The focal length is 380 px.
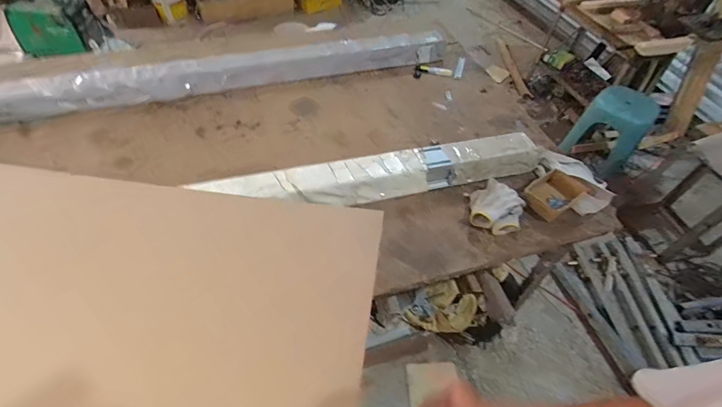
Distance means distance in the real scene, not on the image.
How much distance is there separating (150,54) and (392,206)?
1137 millimetres

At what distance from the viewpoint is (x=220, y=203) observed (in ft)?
3.04

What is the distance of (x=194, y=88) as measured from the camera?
50.37 inches

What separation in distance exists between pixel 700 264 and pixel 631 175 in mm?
598

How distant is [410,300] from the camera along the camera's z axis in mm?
1283

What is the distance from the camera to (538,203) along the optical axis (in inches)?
41.31

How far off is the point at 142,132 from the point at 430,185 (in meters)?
0.91

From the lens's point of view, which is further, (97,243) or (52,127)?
(52,127)

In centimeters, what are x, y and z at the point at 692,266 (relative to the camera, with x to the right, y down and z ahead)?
(171.4, 32.3, 197.0)

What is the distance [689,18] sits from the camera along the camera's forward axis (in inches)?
75.83

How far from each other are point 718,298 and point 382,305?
1768mm

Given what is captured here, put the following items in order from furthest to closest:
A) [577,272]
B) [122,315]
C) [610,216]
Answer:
[577,272]
[610,216]
[122,315]

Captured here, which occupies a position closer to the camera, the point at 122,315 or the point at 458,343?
the point at 122,315

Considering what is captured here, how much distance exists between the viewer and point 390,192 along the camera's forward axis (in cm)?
105.3

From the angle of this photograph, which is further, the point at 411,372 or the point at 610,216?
the point at 411,372

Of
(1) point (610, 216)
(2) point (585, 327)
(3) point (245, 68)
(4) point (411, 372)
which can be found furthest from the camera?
(2) point (585, 327)

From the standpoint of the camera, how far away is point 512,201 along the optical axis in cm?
103.0

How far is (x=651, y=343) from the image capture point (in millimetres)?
1681

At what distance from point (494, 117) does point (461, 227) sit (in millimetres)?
534

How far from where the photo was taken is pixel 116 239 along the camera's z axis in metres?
0.88

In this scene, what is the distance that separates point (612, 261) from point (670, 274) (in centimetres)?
27.0

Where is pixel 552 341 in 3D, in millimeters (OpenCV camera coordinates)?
(855, 615, 1704)

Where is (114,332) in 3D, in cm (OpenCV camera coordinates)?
(-53.2, 27.9, 82.4)
